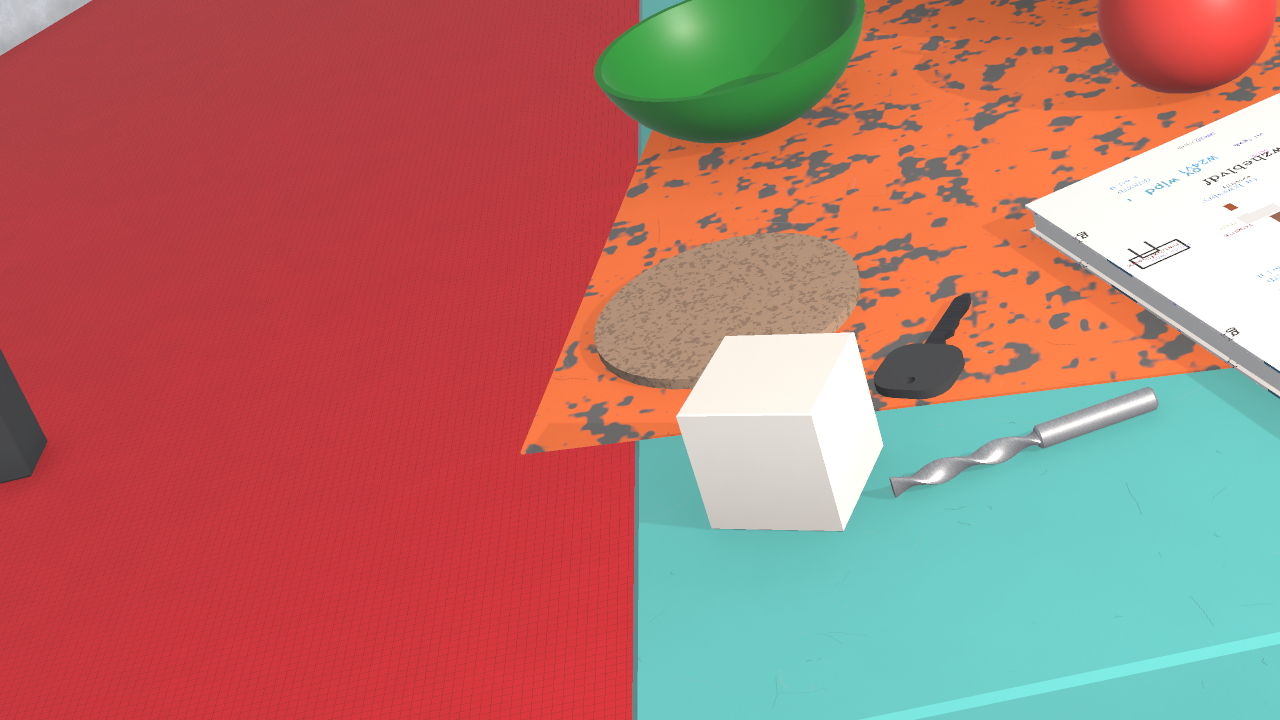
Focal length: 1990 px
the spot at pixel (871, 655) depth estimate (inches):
20.7
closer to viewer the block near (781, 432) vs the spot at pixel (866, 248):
block near (781, 432)
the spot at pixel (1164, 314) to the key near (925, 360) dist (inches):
3.0
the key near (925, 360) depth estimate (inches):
24.9
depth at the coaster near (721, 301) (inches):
27.6
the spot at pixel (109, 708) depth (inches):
69.8
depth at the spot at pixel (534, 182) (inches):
98.0
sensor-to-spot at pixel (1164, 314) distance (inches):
24.5
